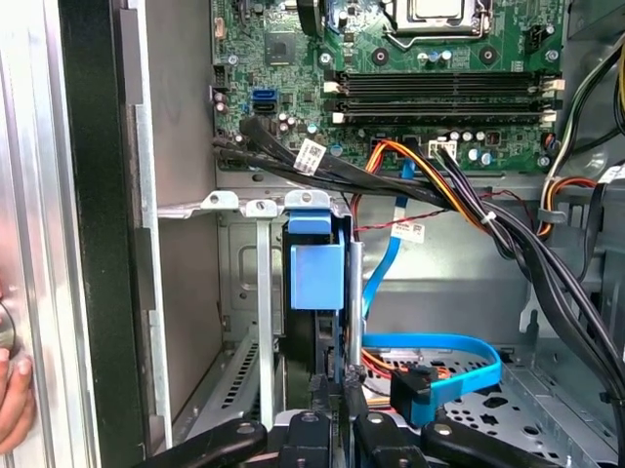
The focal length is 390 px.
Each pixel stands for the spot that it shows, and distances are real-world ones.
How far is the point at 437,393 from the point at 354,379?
0.032 meters

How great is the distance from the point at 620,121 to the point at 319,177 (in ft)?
0.662

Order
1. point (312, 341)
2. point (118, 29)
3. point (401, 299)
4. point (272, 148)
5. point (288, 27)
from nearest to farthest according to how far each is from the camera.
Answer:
1. point (118, 29)
2. point (312, 341)
3. point (272, 148)
4. point (288, 27)
5. point (401, 299)

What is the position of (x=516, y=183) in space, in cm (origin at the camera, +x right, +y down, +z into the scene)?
(15.4, -4.2, 28.9)

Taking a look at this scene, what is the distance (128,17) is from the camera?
5.16 inches

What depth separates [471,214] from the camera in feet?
0.757

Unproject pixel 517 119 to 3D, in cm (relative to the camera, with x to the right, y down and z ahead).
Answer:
(13.8, -8.1, 25.8)

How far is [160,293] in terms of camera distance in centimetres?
14.8

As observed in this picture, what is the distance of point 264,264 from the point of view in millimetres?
157

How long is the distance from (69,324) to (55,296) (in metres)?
0.027

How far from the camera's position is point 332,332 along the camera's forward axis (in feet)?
0.534

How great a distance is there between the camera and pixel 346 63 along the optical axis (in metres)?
0.273

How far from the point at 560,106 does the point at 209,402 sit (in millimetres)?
290

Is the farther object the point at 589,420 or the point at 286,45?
the point at 286,45

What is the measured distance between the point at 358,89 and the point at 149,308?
0.200m

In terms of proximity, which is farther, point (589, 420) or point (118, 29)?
point (589, 420)

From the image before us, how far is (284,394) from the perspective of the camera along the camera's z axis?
0.548ft

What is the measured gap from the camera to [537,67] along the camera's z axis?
266 millimetres

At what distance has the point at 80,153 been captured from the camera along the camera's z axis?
13.4 cm

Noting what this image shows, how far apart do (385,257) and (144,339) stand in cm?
15.0

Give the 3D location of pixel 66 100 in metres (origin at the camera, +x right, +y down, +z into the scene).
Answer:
(-0.084, -0.048, 0.131)

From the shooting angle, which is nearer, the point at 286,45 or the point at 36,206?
the point at 286,45

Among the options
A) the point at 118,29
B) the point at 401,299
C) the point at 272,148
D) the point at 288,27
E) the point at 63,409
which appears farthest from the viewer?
the point at 63,409
